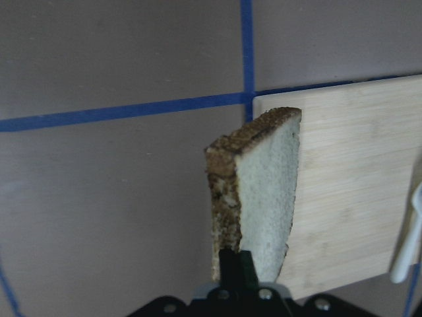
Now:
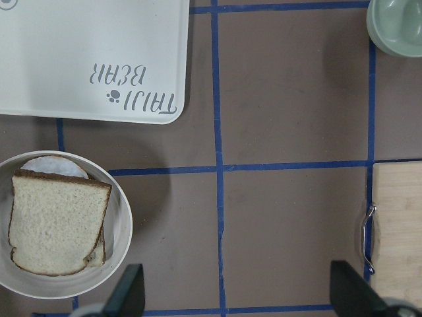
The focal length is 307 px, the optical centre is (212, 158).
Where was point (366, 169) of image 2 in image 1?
[242, 108]
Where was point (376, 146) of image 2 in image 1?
[257, 66]
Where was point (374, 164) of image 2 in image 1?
[255, 99]
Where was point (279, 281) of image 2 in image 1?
[118, 298]
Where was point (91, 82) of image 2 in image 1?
out of view
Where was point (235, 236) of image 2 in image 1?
[22, 248]
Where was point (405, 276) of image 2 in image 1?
[302, 257]
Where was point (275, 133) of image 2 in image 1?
[57, 48]
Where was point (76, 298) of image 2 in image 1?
out of view
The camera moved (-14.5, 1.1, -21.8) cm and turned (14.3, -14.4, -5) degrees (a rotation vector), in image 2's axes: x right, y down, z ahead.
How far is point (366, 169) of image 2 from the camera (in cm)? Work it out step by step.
Match in image 1: (242, 108)
Lens distortion: small
Corrected for the turn = (242, 108) rotated by (-14.3, 14.4, 5) degrees = (324, 191)
Parallax in x = 324 − 366 = -42 px
Pixels from centre = 324 − 212 = 112 px
Depth = (focal length × move right − pixels from centre × move ahead) ÷ parallax = (307 × (-14.5) − 112 × (-21.8)) ÷ (-42) = (-4451.5 − (-2441.6)) ÷ (-42) = -2009.9 ÷ (-42) = 47.9 cm
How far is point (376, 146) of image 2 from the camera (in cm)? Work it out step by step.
Match in image 1: (257, 66)
Lens distortion: small
Corrected for the turn = (257, 66) rotated by (-14.3, 14.4, 5) degrees = (342, 150)
Parallax in x = 342 − 376 = -34 px
Pixels from centre = 342 − 212 = 130 px
Depth = (focal length × move right − pixels from centre × move ahead) ÷ parallax = (307 × (-14.5) − 130 × (-21.8)) ÷ (-34) = (-4451.5 − (-2834)) ÷ (-34) = -1617.5 ÷ (-34) = 47.6 cm
